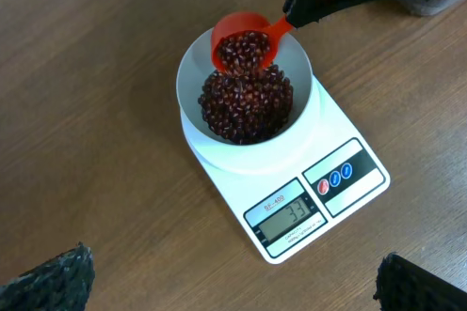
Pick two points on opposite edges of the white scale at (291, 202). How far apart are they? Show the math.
Real size ≈ 15.2 cm
Edge pixels: (221, 193), (341, 111)
Size in the image = sqrt((341 - 221)^2 + (193 - 111)^2) = 145 px
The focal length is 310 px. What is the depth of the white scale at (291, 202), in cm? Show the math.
Distance from the camera = focal length * real size / size in the image = 310 * 15.2 / 145 = 32.5 cm
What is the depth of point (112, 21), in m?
0.393
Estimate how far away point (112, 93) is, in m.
0.373
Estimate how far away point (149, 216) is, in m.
0.340
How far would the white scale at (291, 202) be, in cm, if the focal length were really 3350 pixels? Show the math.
Distance from the camera = focal length * real size / size in the image = 3350 * 15.2 / 145 = 351.2 cm
